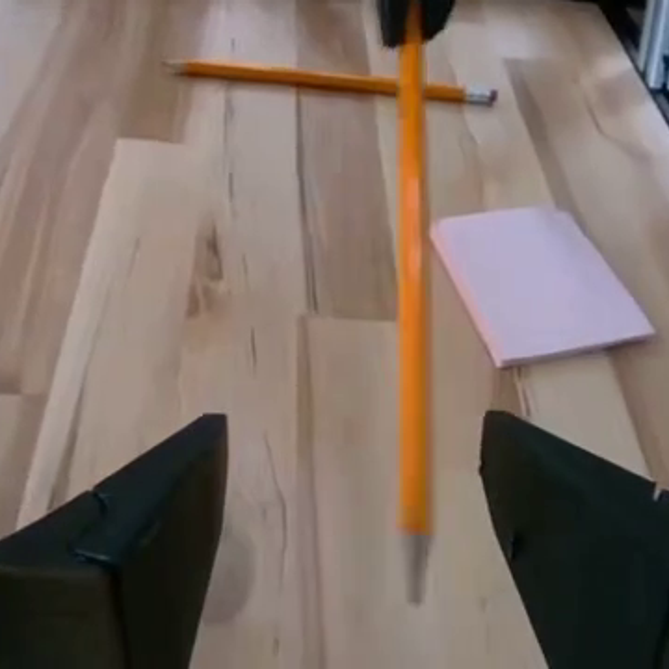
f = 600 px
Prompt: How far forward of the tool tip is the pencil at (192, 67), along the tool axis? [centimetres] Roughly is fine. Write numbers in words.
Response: Twenty-seven centimetres.

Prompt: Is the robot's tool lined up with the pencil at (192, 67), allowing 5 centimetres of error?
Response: No.

